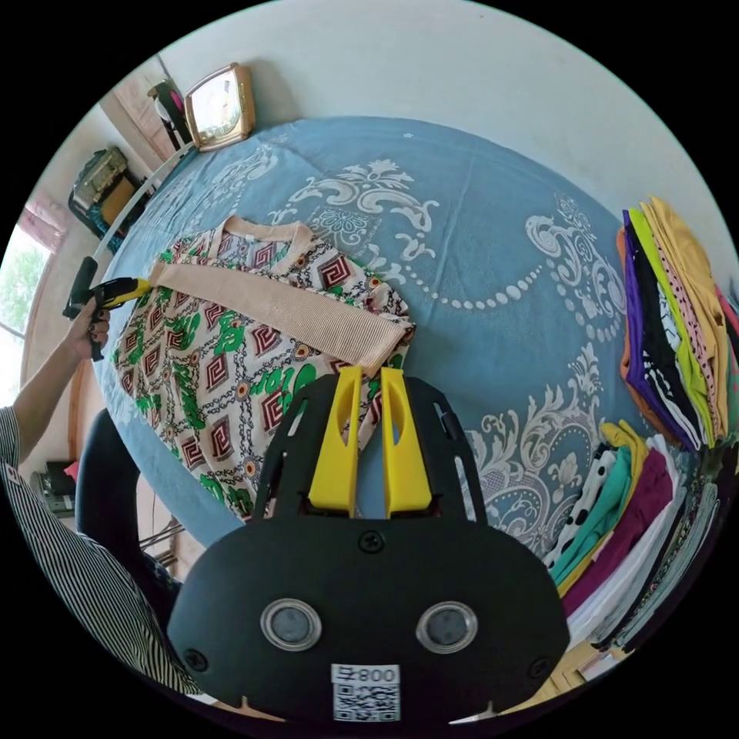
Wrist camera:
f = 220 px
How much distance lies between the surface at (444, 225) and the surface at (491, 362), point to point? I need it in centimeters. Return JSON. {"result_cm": 26.4}
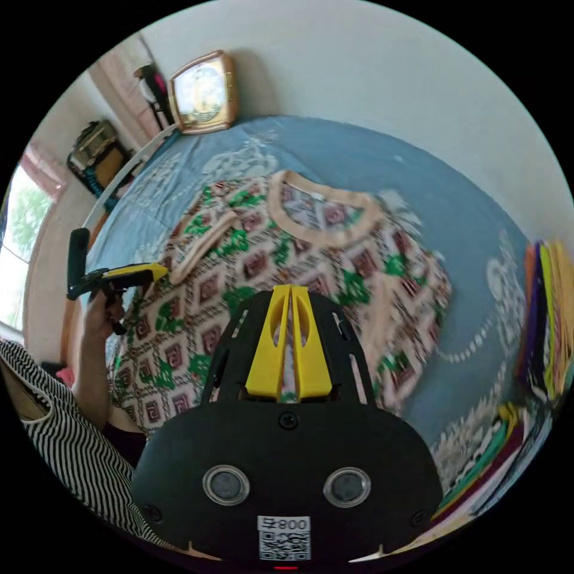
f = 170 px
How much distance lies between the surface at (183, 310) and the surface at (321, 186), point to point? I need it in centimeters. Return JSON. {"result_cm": 45.1}
